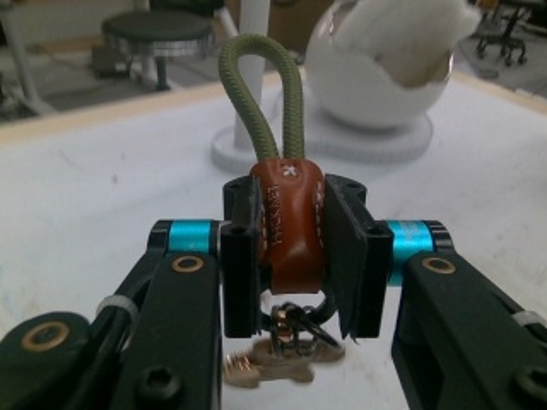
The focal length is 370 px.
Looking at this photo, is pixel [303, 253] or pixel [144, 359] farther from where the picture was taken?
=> pixel [303, 253]
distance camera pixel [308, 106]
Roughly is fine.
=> around 16 inches
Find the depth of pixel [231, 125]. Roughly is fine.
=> around 15 inches
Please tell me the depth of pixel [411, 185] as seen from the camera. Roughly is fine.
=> around 13 inches
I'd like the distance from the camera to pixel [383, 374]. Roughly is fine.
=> around 7 inches
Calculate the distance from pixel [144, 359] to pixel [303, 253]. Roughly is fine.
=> around 2 inches
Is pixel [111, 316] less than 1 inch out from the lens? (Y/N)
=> N
